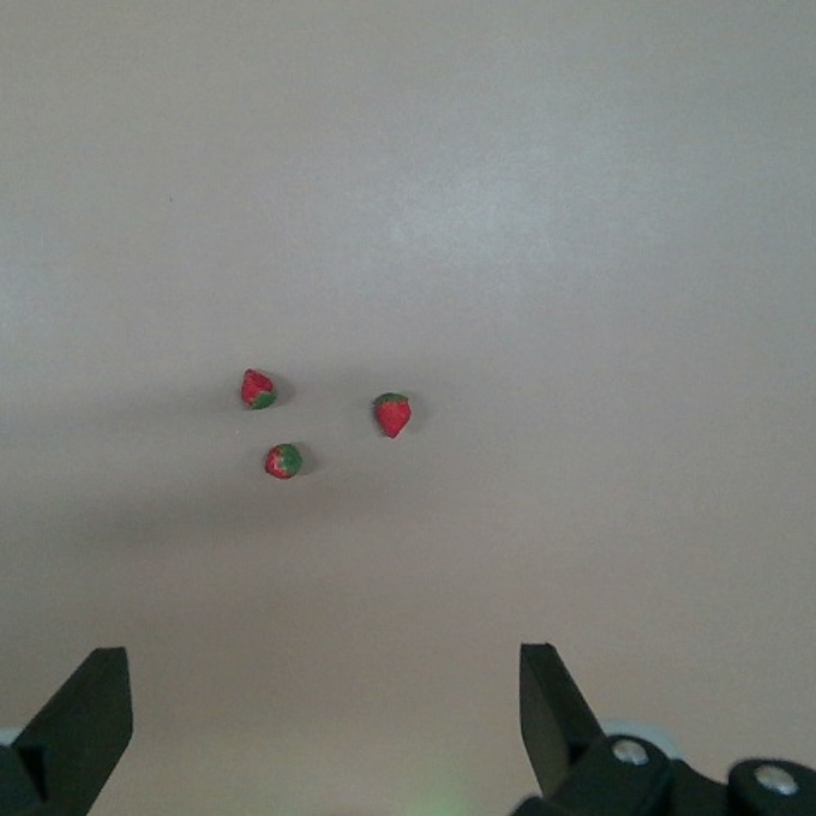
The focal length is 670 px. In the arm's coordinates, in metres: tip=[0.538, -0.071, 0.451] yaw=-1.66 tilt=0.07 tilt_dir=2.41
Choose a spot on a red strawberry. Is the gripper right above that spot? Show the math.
Red strawberry: pixel (390, 407)
Where the gripper would land: (375, 391)
Error right in the image: about 0.014 m
Error up in the image: about -0.010 m
Image right, in the arm's axes = (cos(yaw), sin(yaw)) = (cos(-1.66), sin(-1.66)) = (-0.089, -0.996)
Image up, in the arm's axes = (-sin(yaw), cos(yaw)) = (0.996, -0.089)
Move = error right * image right + error up * image up = 0.014 * (-0.089, -0.996) + (-0.010) * (0.996, -0.089) = (-0.011, -0.013) m
Goal = tip + move = (0.538, -0.071) + (-0.011, -0.013) = (0.527, -0.084) m
Distance to move = sqrt((-0.011)^2 + (-0.013)^2) = 0.017 m
Lined up (within 0.02 m)? 0.017 < 0.02, so yes
